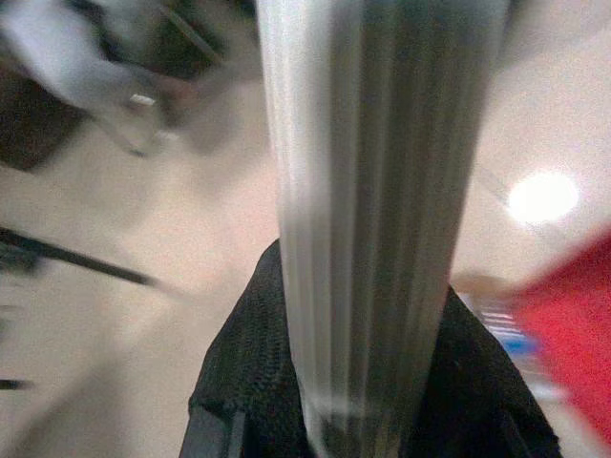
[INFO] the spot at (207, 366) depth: 6.1 cm.
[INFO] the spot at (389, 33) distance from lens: 4.5 cm.
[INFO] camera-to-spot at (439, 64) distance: 4.7 cm.
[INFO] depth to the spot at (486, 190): 68.5 cm.
